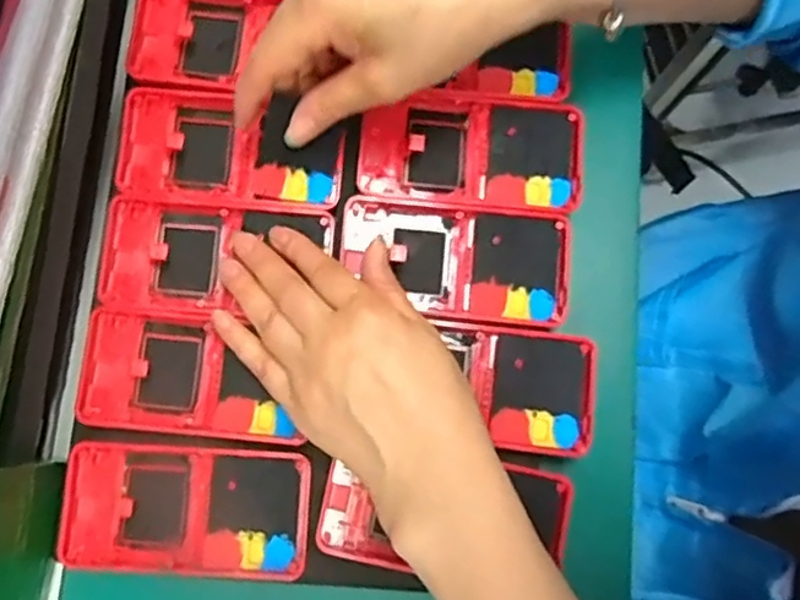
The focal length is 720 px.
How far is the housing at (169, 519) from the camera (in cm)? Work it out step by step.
Endpoints: (61, 503), (310, 517)
Real size ≈ 12.5 cm
Size in pixels = √((310 − 61)² + (517 − 503)²) = 249 px
Depth = focal length × real size ÷ size in pixels = 720 × 12.5 ÷ 249 = 36.1 cm
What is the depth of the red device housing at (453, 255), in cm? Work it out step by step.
Endpoints: (338, 252), (569, 276)
Real size ≈ 12.6 cm
Size in pixels = √((569 − 338)² + (276 − 252)²) = 232 px
Depth = focal length × real size ÷ size in pixels = 720 × 12.6 ÷ 232 = 39.1 cm
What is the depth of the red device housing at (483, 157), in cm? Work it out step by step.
Endpoints: (359, 149), (582, 161)
Real size ≈ 12.3 cm
Size in pixels = √((582 − 359)² + (161 − 149)²) = 223 px
Depth = focal length × real size ÷ size in pixels = 720 × 12.3 ÷ 223 = 39.7 cm
